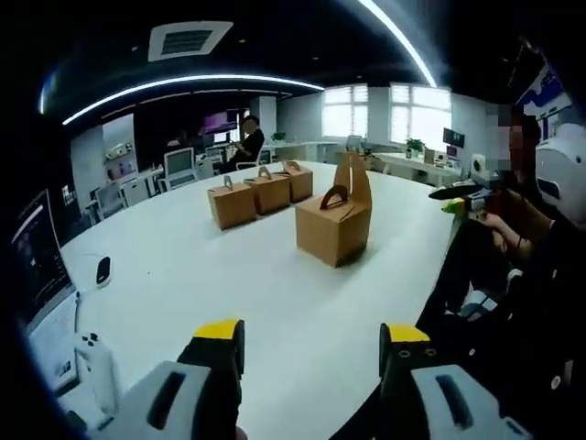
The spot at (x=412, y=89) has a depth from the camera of three hundred nineteen centimetres.
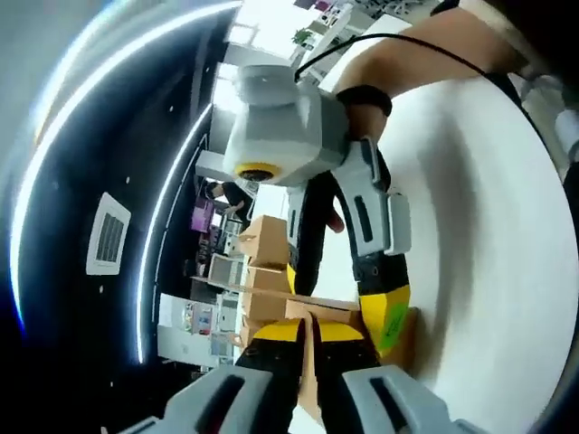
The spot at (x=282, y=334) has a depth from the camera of nine centimetres.
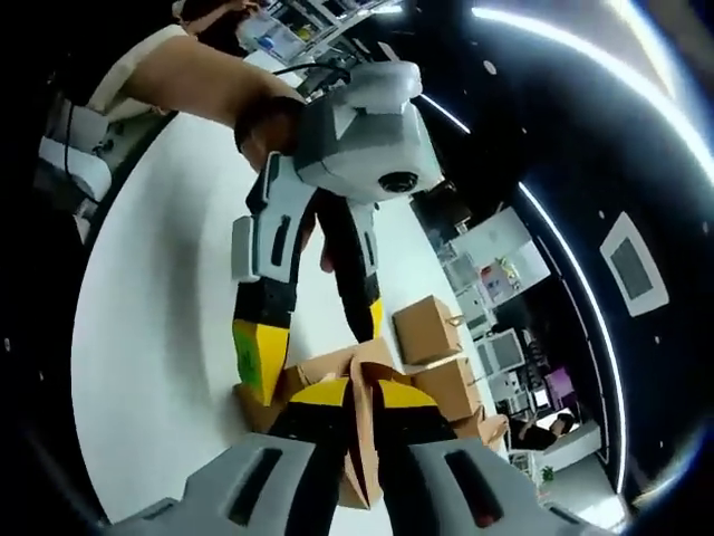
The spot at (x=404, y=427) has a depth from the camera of seven centimetres.
